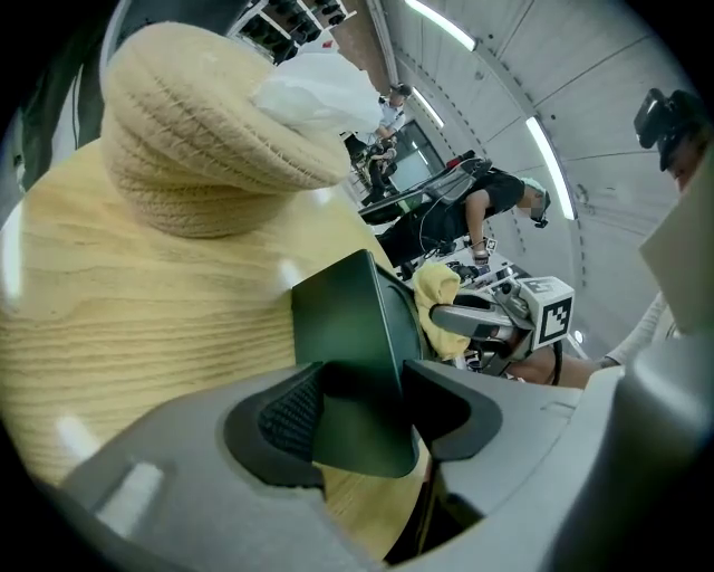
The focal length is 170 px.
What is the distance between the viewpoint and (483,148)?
8.637 feet
